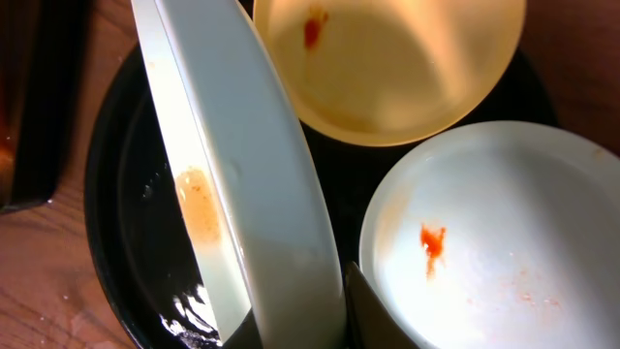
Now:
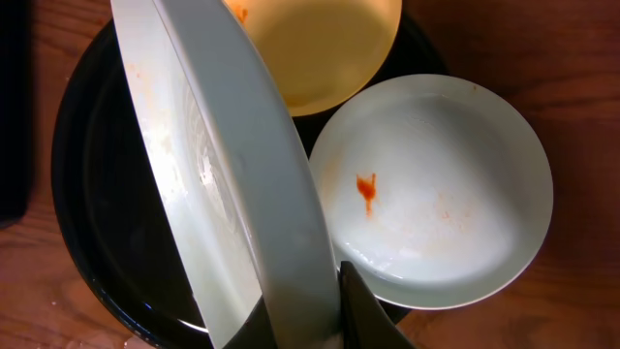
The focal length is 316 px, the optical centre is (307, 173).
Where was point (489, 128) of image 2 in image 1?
[605, 203]
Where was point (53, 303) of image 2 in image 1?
[65, 297]
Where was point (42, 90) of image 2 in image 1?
[92, 68]
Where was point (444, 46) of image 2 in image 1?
[553, 89]
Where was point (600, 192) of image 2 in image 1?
out of view
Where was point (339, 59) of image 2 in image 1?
[426, 87]
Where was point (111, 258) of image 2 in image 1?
[132, 263]
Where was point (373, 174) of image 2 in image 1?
[442, 229]
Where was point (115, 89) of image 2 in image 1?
hidden
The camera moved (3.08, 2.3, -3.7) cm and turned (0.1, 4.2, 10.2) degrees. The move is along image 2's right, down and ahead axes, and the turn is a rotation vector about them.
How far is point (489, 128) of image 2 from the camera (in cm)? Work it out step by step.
Match in image 1: (605, 203)
Lens distortion: small
Without the rotation = (605, 203) rotated by (-0.1, -4.2, -10.2) degrees = (565, 154)
Parallax in x = 565 − 489 = 76 px
Pixels from centre = 565 − 307 = 258 px
Depth = (focal length × move right − pixels from centre × move ahead) ÷ parallax = (316 × 3.08 − 258 × (-3.7)) ÷ 76 = (973.28 − (-954.6)) ÷ 76 = 1927.88 ÷ 76 = 25.4 cm
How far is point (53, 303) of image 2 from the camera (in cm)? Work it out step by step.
Match in image 1: (65, 297)
Lens distortion: small
Without the rotation = (65, 297) rotated by (-0.1, -4.2, -10.2) degrees = (54, 351)
Parallax in y = 351 − 303 = 48 px
Pixels from centre = 351 − 173 = 178 px
Depth = (focal length × move down − pixels from centre × move ahead) ÷ parallax = (316 × 2.3 − 178 × (-3.7)) ÷ 48 = (726.8 − (-658.6)) ÷ 48 = 1385.4 ÷ 48 = 28.9 cm
